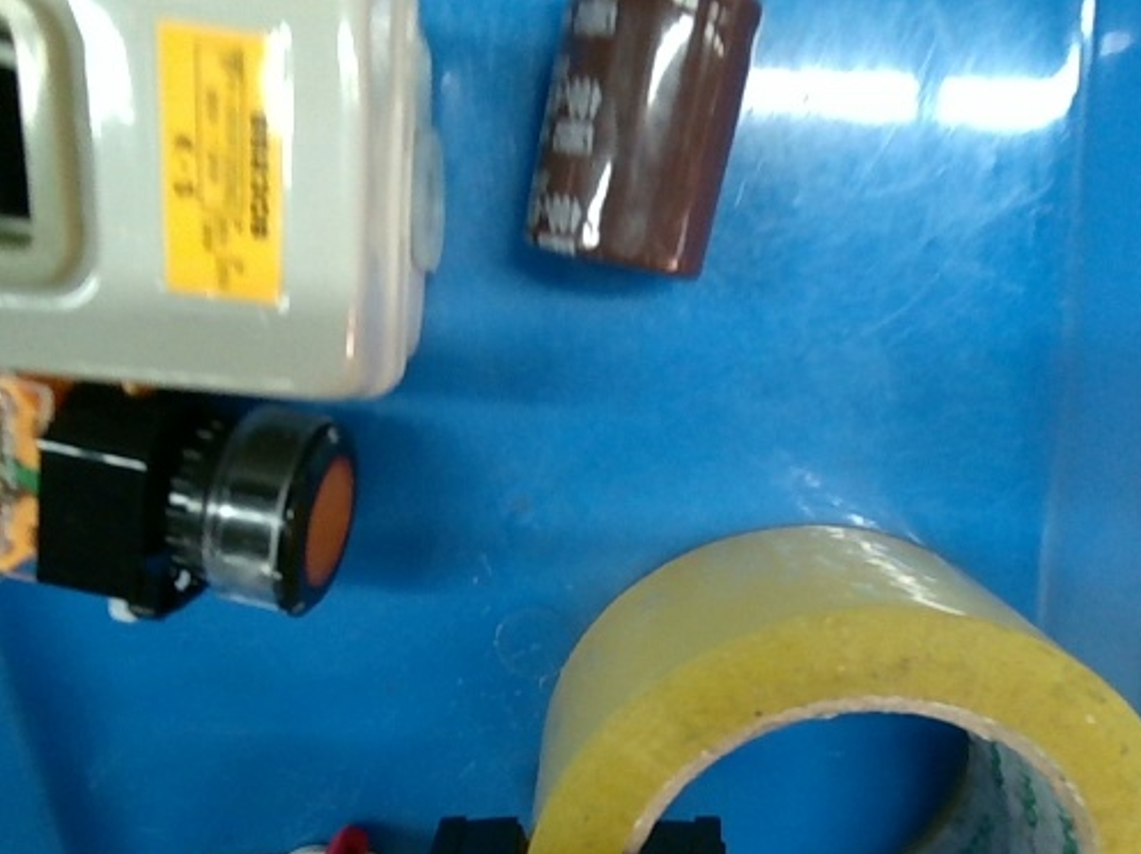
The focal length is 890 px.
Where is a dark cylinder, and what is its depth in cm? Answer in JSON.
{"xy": [646, 129], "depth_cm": 13.2}
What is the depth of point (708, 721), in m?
0.130
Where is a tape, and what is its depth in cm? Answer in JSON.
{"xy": [855, 630], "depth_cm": 12.6}
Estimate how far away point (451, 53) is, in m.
0.149
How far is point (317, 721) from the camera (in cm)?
18.8
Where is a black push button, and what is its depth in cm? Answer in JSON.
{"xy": [235, 503], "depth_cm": 14.2}
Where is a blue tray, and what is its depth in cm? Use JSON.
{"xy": [581, 391], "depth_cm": 16.8}
